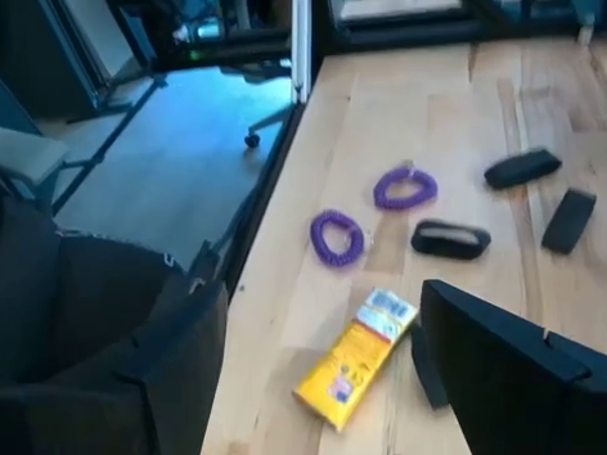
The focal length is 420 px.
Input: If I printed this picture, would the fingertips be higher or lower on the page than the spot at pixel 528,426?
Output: higher
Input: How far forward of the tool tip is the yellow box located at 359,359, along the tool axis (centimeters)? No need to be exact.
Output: 12 cm
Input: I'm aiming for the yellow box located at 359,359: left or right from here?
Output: right
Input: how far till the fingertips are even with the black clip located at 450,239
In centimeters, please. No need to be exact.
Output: 20 cm
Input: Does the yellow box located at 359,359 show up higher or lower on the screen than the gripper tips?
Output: lower
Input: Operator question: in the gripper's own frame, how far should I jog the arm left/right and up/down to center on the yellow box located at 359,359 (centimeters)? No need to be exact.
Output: right 3 cm; down 12 cm
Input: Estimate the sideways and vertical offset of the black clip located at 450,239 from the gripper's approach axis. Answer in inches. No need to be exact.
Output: right 4 in; down 3 in
